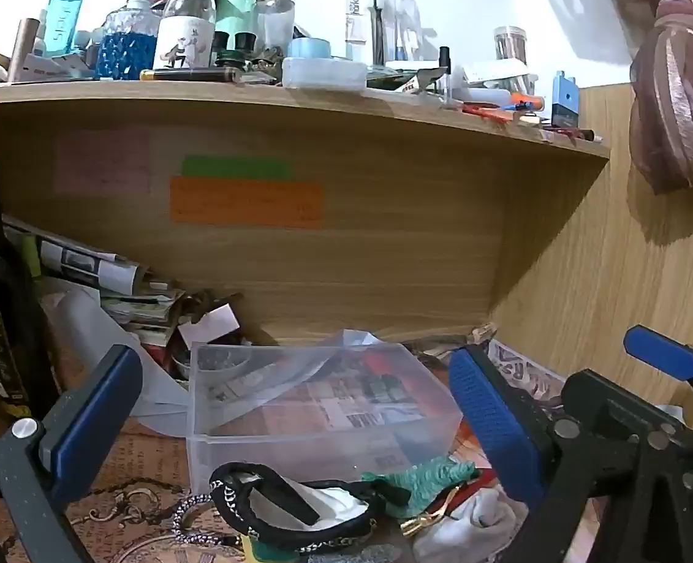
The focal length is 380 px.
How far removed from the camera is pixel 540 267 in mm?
525

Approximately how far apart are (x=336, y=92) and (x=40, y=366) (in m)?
0.37

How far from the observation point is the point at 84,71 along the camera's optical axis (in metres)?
0.25

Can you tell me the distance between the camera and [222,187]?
467mm

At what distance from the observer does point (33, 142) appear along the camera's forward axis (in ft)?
1.17

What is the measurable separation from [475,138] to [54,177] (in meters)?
0.54

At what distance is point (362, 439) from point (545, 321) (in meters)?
0.36

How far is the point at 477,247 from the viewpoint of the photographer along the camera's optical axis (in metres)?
0.61

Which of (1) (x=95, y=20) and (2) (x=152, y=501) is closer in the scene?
(2) (x=152, y=501)

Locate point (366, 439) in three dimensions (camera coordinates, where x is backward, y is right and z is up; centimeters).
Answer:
(-30.7, 2.0, -13.7)

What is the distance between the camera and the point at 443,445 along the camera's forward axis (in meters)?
0.35

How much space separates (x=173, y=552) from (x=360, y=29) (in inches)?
23.41

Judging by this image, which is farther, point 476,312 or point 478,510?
point 476,312

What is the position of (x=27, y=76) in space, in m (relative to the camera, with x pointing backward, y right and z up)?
(-0.197, -0.268, 0.171)

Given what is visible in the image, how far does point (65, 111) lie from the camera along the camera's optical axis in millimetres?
265

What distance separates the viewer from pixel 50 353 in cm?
28.2

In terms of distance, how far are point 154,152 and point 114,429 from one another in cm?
44.5

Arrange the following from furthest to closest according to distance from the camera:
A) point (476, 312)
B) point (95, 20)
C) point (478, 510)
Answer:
point (476, 312)
point (95, 20)
point (478, 510)

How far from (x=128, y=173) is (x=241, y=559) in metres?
0.46

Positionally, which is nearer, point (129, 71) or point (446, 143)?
point (129, 71)

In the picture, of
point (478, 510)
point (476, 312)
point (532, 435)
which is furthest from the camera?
point (476, 312)

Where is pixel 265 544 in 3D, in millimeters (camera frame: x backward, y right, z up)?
(-201, -46, -176)

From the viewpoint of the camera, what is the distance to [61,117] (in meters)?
0.30
